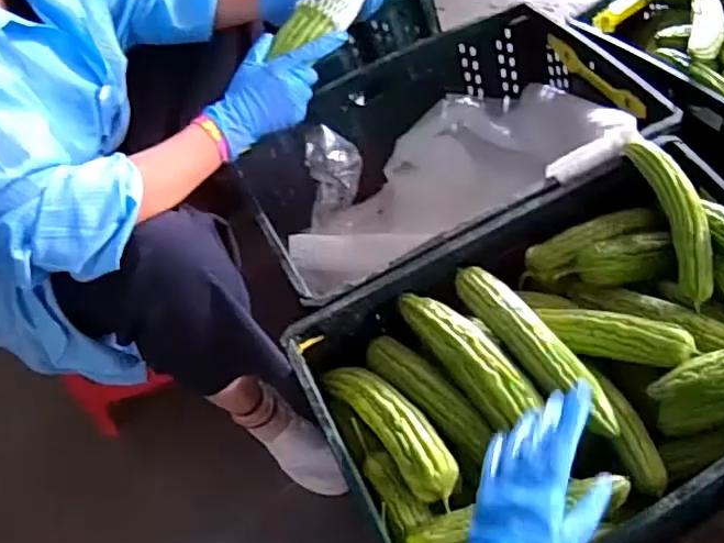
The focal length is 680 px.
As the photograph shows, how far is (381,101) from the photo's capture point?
1151mm

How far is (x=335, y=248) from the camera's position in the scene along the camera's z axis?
112.0 cm

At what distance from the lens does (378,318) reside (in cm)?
87.1

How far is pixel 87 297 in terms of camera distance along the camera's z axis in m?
0.667

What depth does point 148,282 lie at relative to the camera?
618 millimetres

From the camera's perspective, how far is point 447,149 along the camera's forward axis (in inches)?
47.78

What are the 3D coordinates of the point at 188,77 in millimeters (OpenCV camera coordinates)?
(-243, -287, 936)

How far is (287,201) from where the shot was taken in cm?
119.4

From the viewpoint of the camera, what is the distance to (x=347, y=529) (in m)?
0.974

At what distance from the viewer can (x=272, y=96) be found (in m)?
0.735
